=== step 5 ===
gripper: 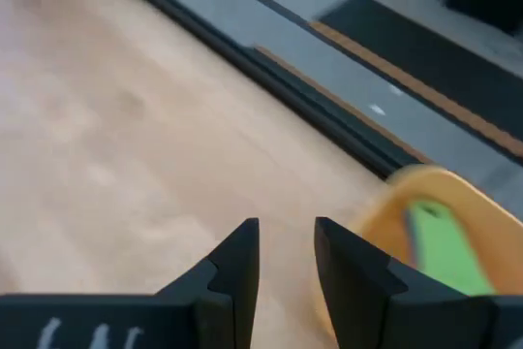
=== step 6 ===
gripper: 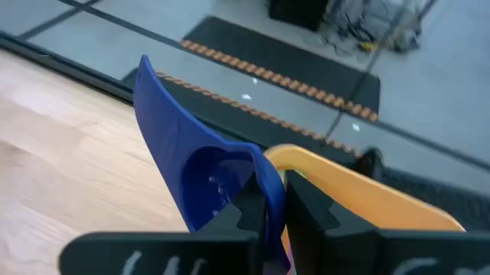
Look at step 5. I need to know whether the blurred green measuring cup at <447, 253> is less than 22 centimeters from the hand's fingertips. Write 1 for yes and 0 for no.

1

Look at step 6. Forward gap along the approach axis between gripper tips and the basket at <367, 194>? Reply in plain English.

About 11.0 centimeters.

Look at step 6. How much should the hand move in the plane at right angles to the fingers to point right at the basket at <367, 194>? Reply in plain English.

10.7 centimeters to the right and 7.9 centimeters down.

